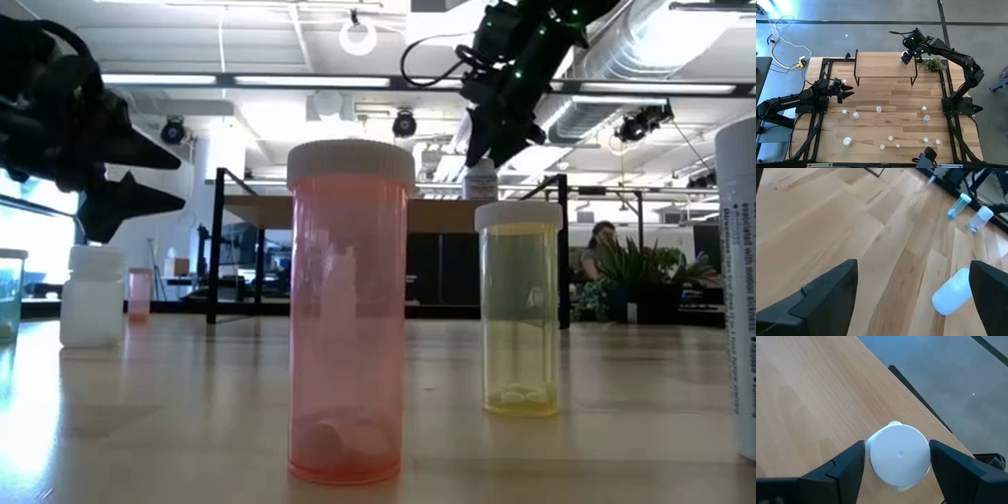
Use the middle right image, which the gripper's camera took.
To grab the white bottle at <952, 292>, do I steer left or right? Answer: right
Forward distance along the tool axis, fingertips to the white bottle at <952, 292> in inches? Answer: 6.0
